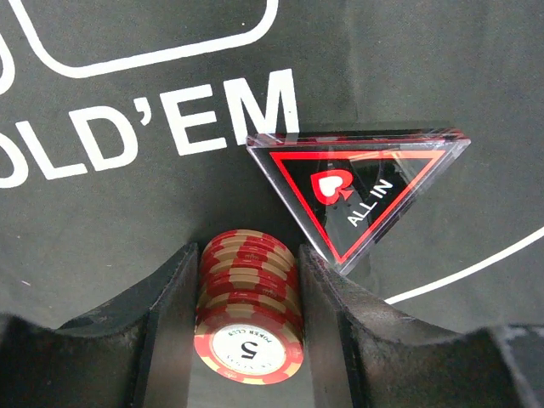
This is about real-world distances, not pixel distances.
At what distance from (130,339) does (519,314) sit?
19.4 cm

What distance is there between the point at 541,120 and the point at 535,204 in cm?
3.7

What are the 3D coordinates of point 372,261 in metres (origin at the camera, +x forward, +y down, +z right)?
(0.159, 0.024, 0.042)

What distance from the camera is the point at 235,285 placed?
0.12 meters

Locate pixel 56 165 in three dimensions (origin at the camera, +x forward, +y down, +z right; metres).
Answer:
(0.123, -0.013, -0.075)

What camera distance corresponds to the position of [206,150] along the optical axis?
0.408 feet

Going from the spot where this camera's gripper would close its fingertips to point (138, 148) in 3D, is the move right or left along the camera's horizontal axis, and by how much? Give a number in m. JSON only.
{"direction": "left", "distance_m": 0.035}

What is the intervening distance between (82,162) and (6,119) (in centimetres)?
2.6

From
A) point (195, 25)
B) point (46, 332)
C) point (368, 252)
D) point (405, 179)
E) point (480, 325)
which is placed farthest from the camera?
point (480, 325)

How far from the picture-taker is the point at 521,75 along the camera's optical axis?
11.8 cm

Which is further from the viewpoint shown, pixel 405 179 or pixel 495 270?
pixel 495 270

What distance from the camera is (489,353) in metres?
0.04

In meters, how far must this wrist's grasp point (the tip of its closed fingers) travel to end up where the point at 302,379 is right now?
0.10

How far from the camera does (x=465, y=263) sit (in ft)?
0.54

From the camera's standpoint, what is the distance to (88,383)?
0.165 feet

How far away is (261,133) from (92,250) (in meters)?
0.08

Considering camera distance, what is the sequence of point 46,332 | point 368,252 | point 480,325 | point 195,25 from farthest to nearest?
point 480,325 → point 368,252 → point 195,25 → point 46,332

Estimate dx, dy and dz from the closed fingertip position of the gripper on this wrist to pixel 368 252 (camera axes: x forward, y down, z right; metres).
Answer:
(0.002, -0.009, 0.048)

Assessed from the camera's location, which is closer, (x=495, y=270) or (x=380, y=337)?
(x=380, y=337)

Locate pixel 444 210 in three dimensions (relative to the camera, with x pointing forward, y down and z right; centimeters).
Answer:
(14.6, 0.2, 6.7)

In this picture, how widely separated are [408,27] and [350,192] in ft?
0.17

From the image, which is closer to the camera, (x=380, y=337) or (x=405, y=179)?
(x=380, y=337)

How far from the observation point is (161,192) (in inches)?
5.22

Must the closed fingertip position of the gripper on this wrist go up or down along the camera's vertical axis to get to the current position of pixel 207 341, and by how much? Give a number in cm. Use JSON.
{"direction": "down", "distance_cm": 2.0}

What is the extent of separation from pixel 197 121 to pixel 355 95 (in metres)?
0.05

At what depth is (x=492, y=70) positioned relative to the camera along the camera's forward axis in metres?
0.12

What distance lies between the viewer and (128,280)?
156mm
